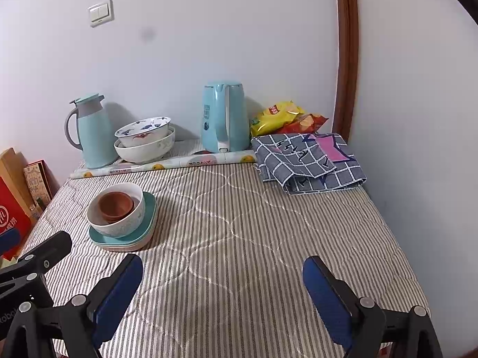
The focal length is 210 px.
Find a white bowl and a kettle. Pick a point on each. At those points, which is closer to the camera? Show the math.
White bowl: pixel (123, 227), depth ≈ 33.9 cm
Kettle: pixel (225, 129), depth ≈ 51.0 cm
Compare the depths: 33.9 < 51.0
Closer: white bowl
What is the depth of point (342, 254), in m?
0.33
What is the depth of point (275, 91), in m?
0.64
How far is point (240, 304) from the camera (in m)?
0.29
